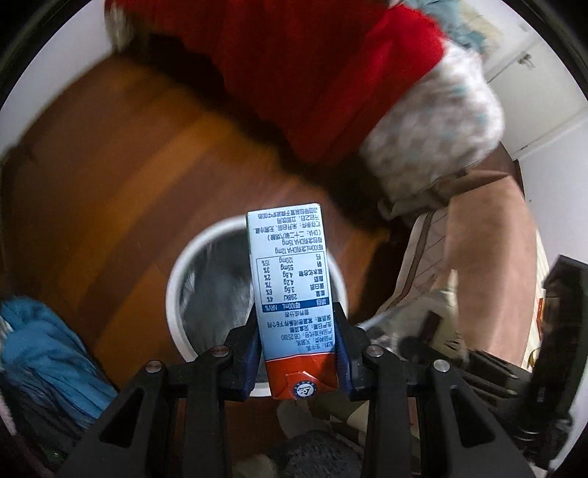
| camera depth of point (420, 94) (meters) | 0.300 |
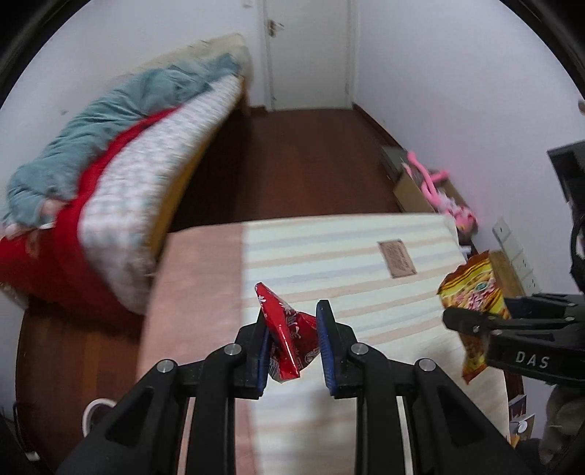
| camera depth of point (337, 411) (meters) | 0.220 |
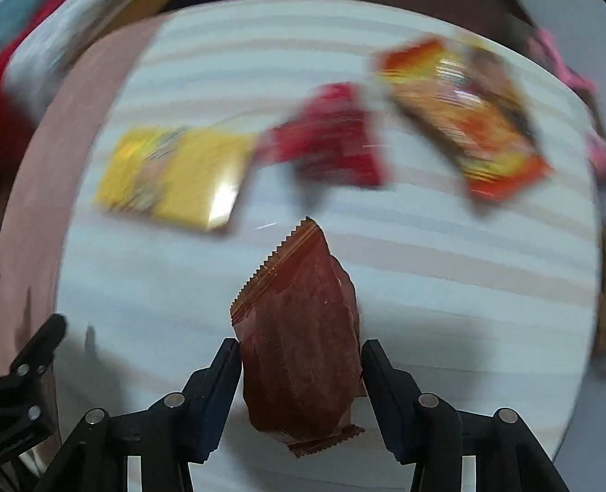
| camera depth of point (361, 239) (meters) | 0.135 |
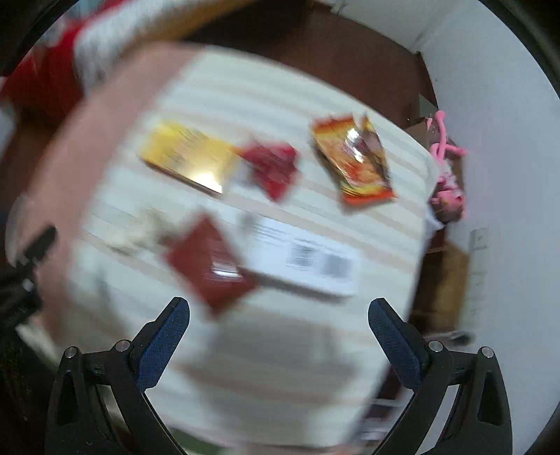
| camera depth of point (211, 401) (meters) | 0.167 |
